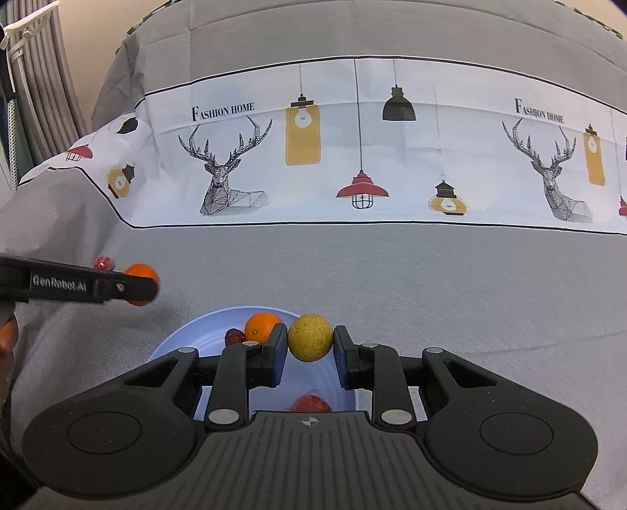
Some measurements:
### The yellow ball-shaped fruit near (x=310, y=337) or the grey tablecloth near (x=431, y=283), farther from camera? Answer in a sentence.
Measured from the camera, the farther of the yellow ball-shaped fruit near (x=310, y=337) and the grey tablecloth near (x=431, y=283) is the grey tablecloth.

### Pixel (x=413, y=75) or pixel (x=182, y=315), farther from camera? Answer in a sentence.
Measured from the camera, the farther of pixel (x=413, y=75) and pixel (x=182, y=315) is pixel (x=413, y=75).

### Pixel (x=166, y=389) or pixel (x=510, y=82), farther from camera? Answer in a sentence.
Measured from the camera, the farther of pixel (x=166, y=389) and pixel (x=510, y=82) is pixel (x=510, y=82).

